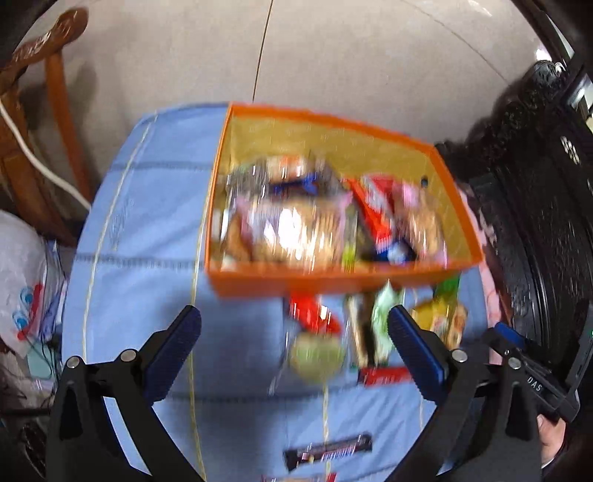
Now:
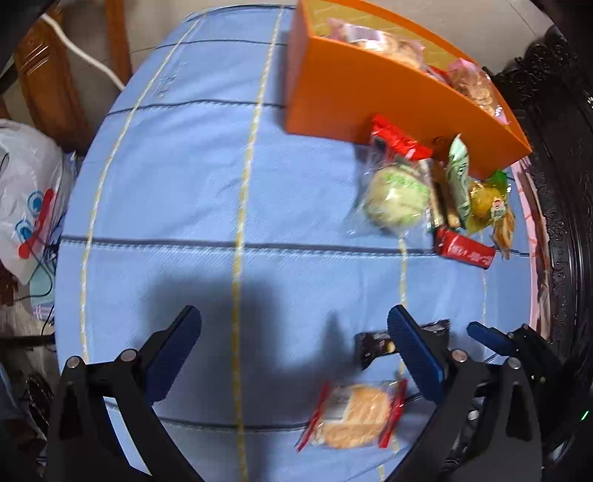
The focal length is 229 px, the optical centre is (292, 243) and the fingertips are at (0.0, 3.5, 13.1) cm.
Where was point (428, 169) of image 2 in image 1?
[357, 310]
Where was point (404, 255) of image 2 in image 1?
[327, 393]
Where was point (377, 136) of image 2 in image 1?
[295, 315]
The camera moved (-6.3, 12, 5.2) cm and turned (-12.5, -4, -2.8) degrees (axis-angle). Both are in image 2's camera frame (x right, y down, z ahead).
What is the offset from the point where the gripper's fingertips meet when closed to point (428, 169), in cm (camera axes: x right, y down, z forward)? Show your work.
In image 1: (357, 310)
Lens distortion: too large to triangulate
Depth by eye ≈ 22.6 cm
Right of the camera ≈ 16.1 cm
Down from the camera ≈ -8.8 cm
Offset = (right, down, depth) − fingertips = (16.1, -8.8, 22.6) − (0.0, 3.5, 13.1) = (16.1, -12.3, 9.5) cm
Between the fingers? no
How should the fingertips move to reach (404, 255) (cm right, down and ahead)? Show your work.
In image 1: (327, 393)
Lens distortion: too large to triangulate
Depth by eye ≈ 21.6 cm
Right of the camera ≈ 11.6 cm
Down from the camera ≈ 1.2 cm
Offset = (right, down, depth) − fingertips = (11.6, 1.2, 21.6) − (0.0, 3.5, 13.1) = (11.6, -2.3, 8.5) cm
Between the fingers? no
